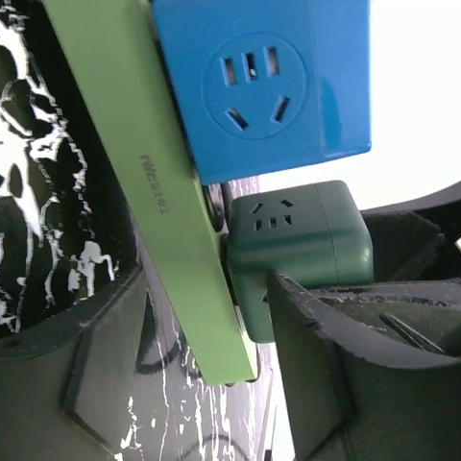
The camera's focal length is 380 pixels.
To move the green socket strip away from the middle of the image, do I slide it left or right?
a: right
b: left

b: left

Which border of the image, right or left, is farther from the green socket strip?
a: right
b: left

a: right

